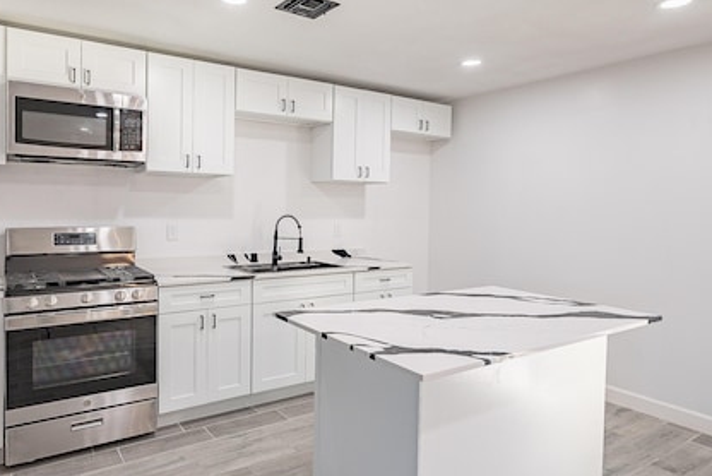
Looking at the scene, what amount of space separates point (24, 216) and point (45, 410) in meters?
1.23

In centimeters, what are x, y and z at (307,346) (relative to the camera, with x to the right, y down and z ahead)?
(-37, 78, 363)

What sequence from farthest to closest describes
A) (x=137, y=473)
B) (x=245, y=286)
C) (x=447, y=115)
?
1. (x=447, y=115)
2. (x=245, y=286)
3. (x=137, y=473)

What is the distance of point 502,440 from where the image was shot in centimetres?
206

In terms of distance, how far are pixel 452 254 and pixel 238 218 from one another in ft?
7.11

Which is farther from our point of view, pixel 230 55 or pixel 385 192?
pixel 385 192

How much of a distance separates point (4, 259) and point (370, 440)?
8.26 feet

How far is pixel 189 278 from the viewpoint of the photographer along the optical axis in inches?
119

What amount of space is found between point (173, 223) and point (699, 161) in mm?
3503

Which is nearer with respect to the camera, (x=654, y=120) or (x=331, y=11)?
(x=331, y=11)

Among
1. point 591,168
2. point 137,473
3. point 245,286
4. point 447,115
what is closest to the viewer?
point 137,473

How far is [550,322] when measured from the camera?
84.6 inches

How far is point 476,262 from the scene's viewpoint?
4764mm

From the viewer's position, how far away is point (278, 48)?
3234 millimetres

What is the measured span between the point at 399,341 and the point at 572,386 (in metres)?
1.02

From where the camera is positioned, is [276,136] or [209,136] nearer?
[209,136]

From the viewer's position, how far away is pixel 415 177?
5073mm

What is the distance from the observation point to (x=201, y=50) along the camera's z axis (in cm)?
326

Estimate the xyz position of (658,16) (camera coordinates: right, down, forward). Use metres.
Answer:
(1.60, -1.20, 2.83)

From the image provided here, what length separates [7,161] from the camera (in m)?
2.66

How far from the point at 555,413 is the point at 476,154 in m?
2.89

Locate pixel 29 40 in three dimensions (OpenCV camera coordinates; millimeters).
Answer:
(-1860, -1127, 2626)

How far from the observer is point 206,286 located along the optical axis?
3.10 metres
